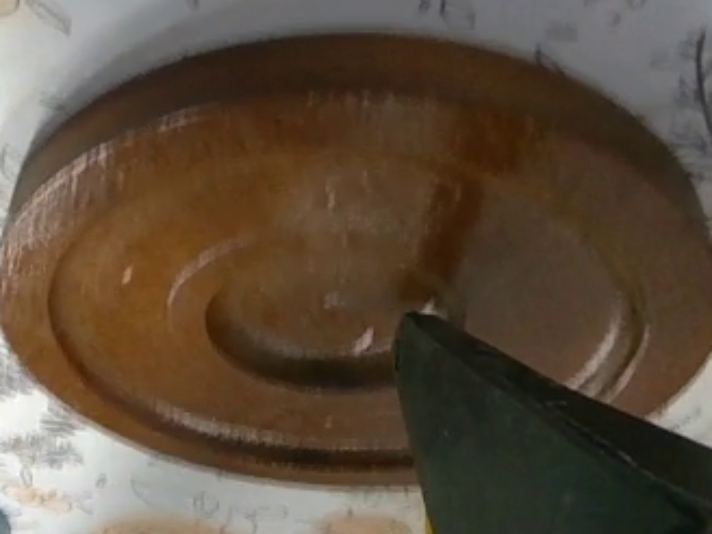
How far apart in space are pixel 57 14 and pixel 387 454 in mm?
108

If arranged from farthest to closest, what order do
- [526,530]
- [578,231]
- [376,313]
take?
[376,313] > [578,231] > [526,530]

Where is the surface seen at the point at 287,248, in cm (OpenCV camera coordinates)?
(-1.0, -0.3, 13.7)

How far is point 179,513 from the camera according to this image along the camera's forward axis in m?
0.239

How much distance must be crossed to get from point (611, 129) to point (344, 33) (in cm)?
3.5

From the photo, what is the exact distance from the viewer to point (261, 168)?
12.2 centimetres

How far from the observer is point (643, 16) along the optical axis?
0.116 meters

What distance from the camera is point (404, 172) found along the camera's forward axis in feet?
0.404

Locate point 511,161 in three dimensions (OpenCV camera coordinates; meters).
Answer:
(0.018, -0.013, 0.121)

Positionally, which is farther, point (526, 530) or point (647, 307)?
point (647, 307)

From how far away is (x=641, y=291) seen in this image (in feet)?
0.459

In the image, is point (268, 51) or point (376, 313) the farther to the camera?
point (376, 313)

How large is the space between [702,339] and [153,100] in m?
0.087

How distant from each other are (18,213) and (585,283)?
0.262 ft

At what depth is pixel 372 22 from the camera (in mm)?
115

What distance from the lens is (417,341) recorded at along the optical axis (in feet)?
0.471

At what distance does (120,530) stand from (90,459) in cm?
4.5

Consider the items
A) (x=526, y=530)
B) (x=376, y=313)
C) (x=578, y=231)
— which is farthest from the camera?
(x=376, y=313)

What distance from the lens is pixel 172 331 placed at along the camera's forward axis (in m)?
0.153

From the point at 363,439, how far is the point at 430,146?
0.077 m

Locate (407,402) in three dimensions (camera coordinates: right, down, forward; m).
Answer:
(0.007, 0.021, 0.151)

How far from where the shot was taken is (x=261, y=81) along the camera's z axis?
0.114 m
